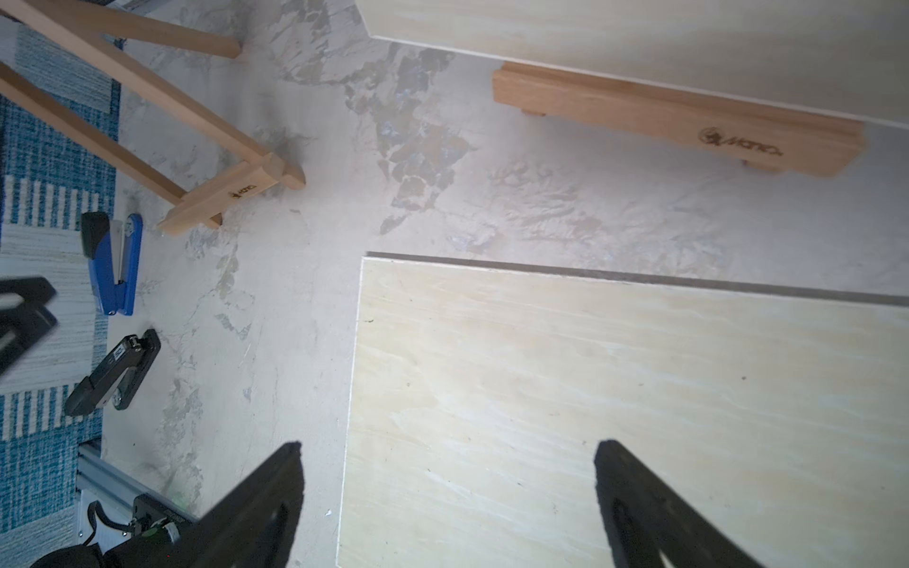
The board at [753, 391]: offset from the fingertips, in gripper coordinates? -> right 7.6 inches, down 2.4 inches and forward 3.6 inches
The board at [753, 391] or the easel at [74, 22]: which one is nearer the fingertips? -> board
